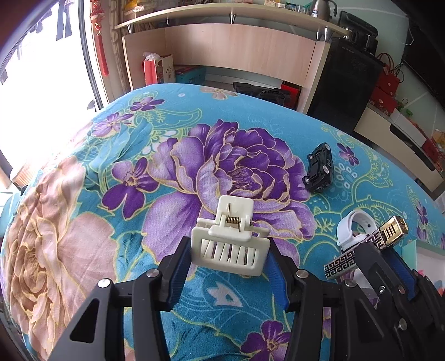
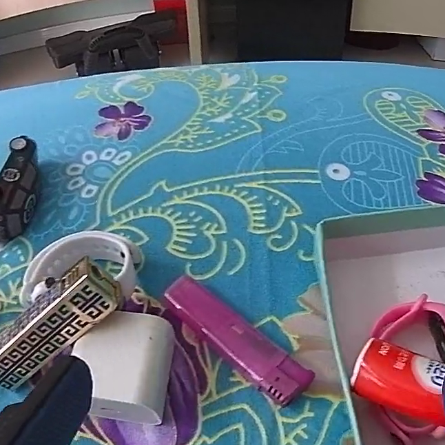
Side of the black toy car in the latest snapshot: left.
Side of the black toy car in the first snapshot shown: right.
